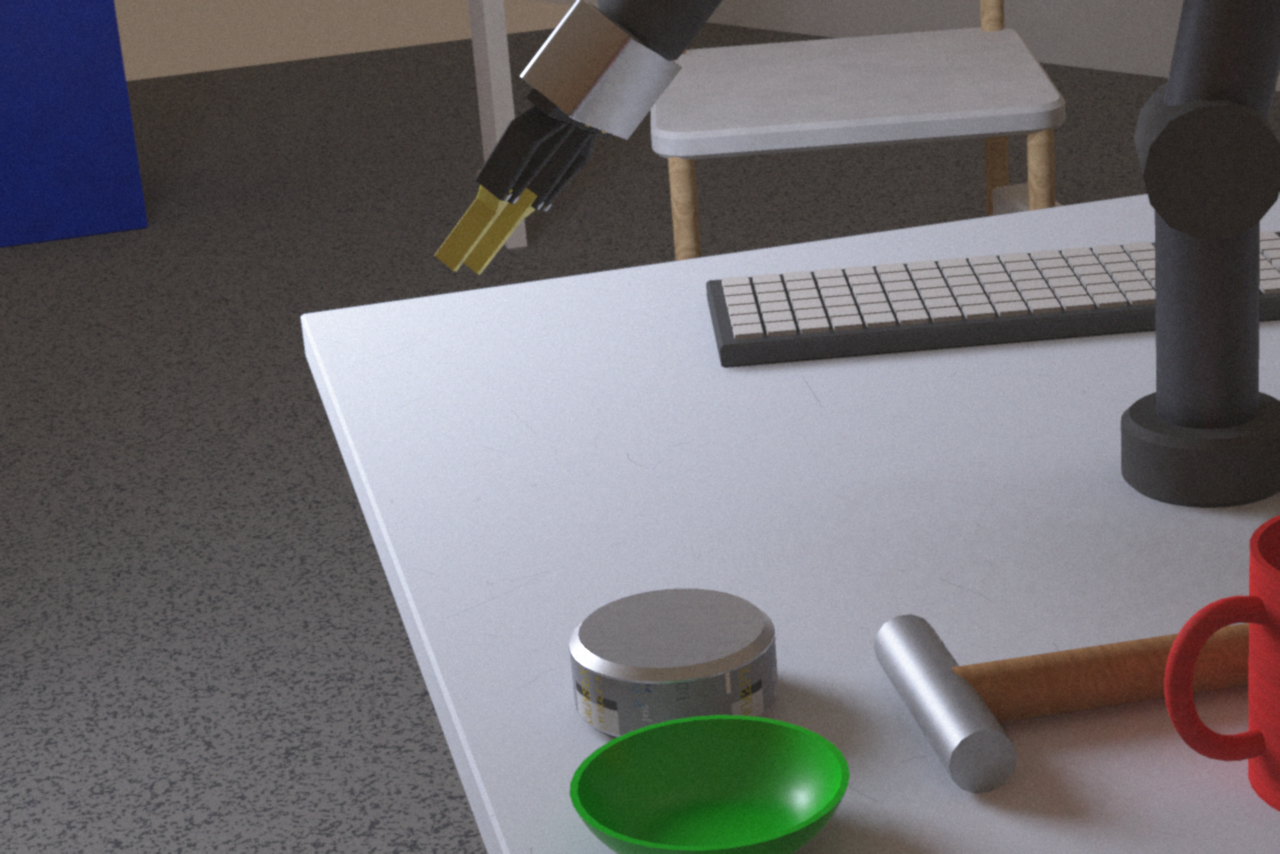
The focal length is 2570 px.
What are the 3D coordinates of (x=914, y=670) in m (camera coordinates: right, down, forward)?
(0.110, 0.098, 1.029)

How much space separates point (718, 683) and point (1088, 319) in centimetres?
51.6

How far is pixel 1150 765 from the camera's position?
989mm

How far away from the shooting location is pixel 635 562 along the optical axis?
1.213 metres

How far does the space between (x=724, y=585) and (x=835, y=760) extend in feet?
0.757

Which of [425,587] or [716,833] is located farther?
[425,587]

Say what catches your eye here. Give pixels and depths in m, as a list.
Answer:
- keyboard (948, 303): 1.489 m
- mug (1261, 670): 0.941 m

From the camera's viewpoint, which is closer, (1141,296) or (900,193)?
(1141,296)

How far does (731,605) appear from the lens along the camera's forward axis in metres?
1.074

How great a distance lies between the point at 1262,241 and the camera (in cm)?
155.4

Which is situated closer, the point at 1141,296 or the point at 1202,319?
the point at 1202,319

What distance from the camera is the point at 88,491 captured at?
3.138 meters

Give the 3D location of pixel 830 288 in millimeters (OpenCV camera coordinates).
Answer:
(114, -83, 1533)

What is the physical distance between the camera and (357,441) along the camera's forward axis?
139.8 centimetres

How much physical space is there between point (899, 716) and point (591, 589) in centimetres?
19.7

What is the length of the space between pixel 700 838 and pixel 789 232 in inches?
119.79

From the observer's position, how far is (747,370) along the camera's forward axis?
4.782 feet

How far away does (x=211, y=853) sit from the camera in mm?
2269
